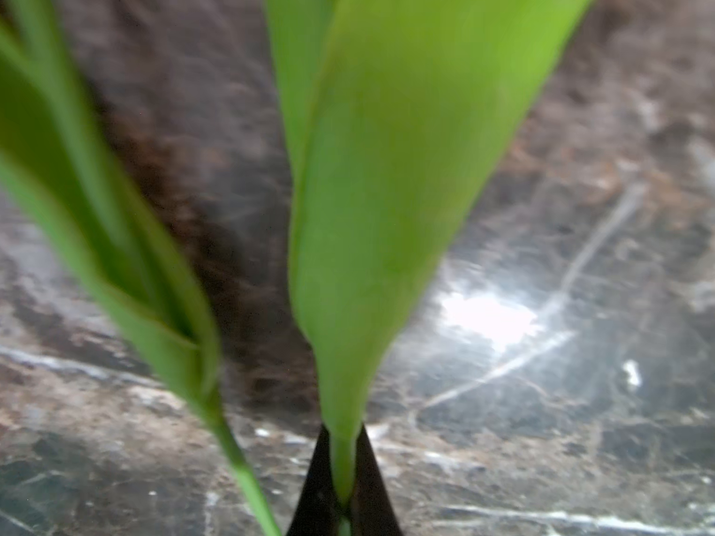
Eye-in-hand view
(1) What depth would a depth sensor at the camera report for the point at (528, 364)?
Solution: 8.6 cm
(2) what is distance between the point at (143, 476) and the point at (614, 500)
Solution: 16.1 cm
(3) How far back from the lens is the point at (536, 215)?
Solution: 6.7 cm
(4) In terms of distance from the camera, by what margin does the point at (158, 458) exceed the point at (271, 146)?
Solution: 4.3 cm
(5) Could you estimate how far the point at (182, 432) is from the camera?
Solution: 9.7 cm
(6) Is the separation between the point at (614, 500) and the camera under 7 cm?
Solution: no
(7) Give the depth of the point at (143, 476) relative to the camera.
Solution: 10.7 cm
